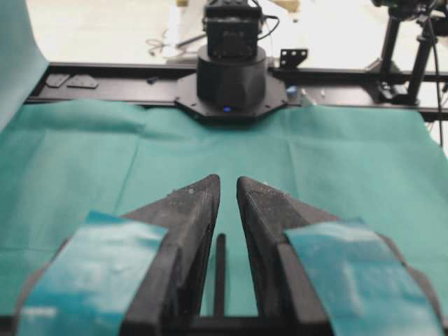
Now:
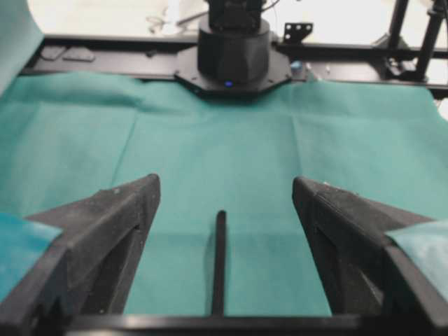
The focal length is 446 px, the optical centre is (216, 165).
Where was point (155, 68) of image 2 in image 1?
[156, 95]
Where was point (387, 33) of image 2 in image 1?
[379, 58]
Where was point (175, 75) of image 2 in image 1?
[175, 102]
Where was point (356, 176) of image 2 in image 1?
[350, 198]
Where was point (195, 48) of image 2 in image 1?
[194, 75]
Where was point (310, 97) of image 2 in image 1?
[305, 122]
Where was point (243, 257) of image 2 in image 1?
[243, 278]
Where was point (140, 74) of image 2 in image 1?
[141, 101]
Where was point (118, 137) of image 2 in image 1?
[121, 163]
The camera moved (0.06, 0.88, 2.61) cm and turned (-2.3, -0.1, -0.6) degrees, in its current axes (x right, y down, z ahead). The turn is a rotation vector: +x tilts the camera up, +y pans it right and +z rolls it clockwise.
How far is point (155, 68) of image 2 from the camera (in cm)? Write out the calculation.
In image 1: (156, 95)
Lens distortion: small
Without the rotation = (156, 95) rotated by (2.3, 0.1, 0.6) degrees = (157, 76)
Disparity in y = 76 - 68 = 8 px, too small to triangulate
Estimated depth ≈ 82.6 cm
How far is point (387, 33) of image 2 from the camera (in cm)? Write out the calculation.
In image 1: (379, 58)
Lens distortion: small
Without the rotation = (379, 58) rotated by (2.3, 0.1, 0.6) degrees = (383, 41)
Disparity in y = 41 - 33 = 8 px, too small to triangulate
Estimated depth ≈ 112.5 cm
